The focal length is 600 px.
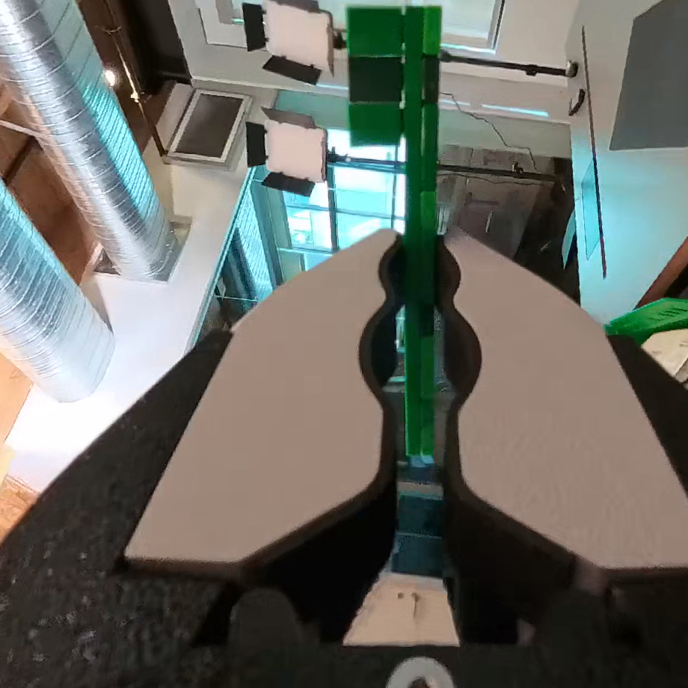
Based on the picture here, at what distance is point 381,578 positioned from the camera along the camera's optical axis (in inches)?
169.67

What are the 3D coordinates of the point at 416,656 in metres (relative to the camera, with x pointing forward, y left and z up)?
(0.056, -0.007, -0.027)

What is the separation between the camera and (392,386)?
16.2 cm

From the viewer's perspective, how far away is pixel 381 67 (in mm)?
101

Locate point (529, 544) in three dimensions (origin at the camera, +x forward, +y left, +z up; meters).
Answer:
(0.067, -0.021, -0.021)

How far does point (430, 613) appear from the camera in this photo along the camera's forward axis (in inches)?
164.98

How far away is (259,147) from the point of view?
2299mm

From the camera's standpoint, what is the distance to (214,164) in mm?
4216

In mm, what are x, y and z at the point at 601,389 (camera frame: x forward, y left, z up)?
(83, -37, -6)

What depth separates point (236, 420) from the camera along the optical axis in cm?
8.4

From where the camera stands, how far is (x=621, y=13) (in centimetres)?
126.5

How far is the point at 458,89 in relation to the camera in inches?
173.07

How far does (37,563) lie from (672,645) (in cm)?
6.4
